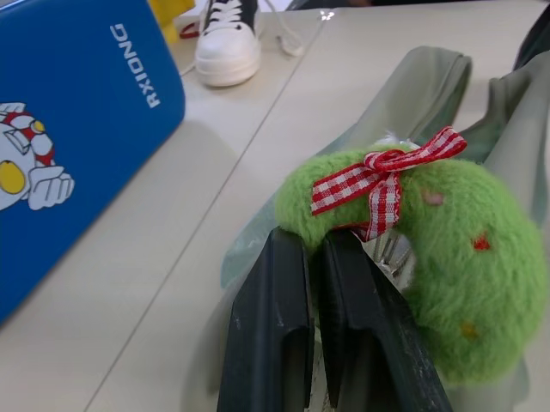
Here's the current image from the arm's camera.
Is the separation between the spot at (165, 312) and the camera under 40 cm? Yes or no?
yes
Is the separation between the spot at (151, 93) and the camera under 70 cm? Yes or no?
yes
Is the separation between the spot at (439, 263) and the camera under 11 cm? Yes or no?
yes
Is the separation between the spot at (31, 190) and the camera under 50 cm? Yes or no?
yes
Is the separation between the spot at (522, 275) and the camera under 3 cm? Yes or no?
no
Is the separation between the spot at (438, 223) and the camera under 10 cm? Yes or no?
yes
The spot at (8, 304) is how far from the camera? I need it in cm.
about 27.7 cm
